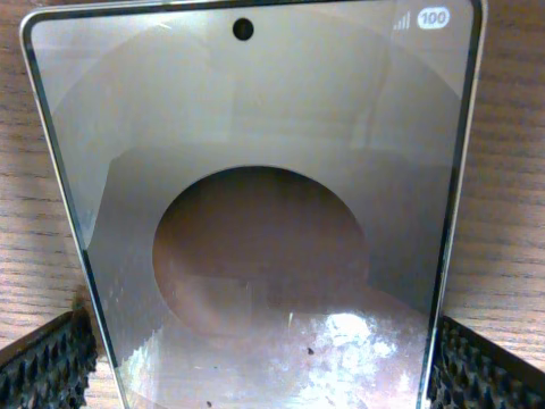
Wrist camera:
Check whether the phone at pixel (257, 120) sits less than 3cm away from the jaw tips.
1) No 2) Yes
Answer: 1)
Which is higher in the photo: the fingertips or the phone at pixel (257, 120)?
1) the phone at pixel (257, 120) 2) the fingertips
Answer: 1)
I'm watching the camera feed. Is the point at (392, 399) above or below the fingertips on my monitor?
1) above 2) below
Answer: 2)
